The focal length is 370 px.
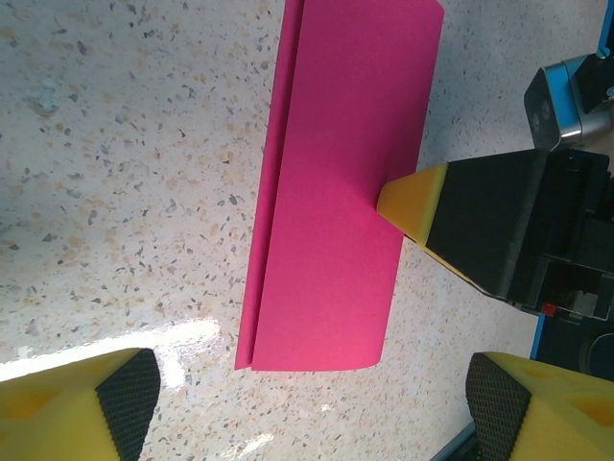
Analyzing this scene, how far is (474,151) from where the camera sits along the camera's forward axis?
311 millimetres

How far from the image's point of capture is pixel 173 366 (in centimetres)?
15.4

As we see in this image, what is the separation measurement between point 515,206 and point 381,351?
16.1 centimetres

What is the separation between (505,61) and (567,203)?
23.5 cm

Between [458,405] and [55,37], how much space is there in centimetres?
45.2

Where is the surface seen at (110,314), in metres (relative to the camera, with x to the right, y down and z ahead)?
(-0.070, 0.030, 0.133)

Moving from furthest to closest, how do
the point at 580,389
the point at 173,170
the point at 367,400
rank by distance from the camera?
the point at 367,400, the point at 173,170, the point at 580,389

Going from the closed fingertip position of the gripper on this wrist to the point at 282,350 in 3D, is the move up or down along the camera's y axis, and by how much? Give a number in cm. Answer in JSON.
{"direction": "down", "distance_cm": 2.9}

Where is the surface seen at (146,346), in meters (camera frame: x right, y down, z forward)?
(-0.063, 0.045, 0.144)

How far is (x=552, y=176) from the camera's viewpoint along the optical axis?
0.470 feet

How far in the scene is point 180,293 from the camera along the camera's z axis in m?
0.150

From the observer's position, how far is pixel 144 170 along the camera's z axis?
132mm

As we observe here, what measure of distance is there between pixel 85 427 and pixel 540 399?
0.080 metres

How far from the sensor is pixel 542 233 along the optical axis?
14.3cm

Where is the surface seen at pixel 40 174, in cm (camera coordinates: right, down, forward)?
(-8.0, -1.7, 11.1)

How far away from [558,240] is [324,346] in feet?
0.440

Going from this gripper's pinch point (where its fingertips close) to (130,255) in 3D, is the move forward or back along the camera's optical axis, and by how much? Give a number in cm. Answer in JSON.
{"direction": "forward", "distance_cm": 4.1}

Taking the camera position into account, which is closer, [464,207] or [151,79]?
[151,79]

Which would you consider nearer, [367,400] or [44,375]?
[44,375]

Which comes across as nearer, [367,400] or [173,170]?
[173,170]

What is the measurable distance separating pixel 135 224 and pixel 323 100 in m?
0.106

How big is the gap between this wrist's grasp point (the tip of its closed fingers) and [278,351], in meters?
0.108

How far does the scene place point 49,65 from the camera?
0.108 meters

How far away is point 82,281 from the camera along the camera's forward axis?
0.409 ft

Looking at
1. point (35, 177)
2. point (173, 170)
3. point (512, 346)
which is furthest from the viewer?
point (512, 346)

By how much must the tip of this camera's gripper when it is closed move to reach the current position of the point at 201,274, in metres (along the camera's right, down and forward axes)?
(-0.045, -0.016, 0.063)

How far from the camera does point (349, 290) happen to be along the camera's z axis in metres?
0.228
